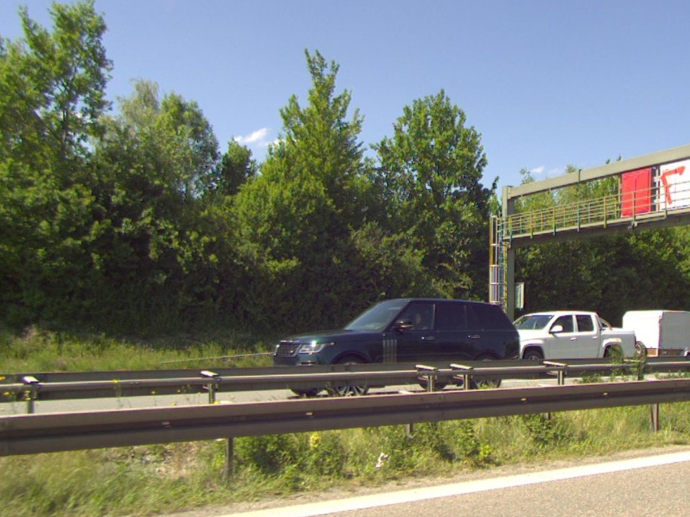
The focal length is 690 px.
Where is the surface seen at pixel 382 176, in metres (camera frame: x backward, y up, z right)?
(-39.01, 4.34, 2.15)

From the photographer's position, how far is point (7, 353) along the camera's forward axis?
22956mm

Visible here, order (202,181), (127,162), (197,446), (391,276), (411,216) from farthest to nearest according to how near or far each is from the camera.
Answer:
(202,181)
(411,216)
(391,276)
(127,162)
(197,446)

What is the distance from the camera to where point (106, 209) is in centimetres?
2871

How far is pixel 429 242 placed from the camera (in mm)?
36917

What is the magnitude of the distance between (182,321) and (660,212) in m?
20.2

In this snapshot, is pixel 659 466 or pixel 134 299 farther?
pixel 134 299

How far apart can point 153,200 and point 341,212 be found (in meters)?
9.77

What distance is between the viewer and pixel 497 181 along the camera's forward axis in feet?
119

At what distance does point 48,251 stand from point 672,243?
121 feet

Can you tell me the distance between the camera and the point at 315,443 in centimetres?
719

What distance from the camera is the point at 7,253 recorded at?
90.0ft

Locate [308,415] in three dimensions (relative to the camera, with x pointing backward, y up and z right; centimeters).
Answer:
(-646, -142, -34)

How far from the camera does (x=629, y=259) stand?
41.5 m

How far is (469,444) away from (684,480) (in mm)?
2142

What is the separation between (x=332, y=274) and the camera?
3270cm

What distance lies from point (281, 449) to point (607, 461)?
330cm

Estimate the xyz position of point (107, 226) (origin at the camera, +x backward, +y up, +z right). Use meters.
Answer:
(-29.96, 1.26, -9.94)

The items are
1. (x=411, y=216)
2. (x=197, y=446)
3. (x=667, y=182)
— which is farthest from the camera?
(x=411, y=216)

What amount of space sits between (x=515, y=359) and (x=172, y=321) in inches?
834

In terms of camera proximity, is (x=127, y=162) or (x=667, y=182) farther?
(x=127, y=162)

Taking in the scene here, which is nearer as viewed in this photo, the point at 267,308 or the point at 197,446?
the point at 197,446

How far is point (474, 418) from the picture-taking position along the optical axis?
8.12 metres
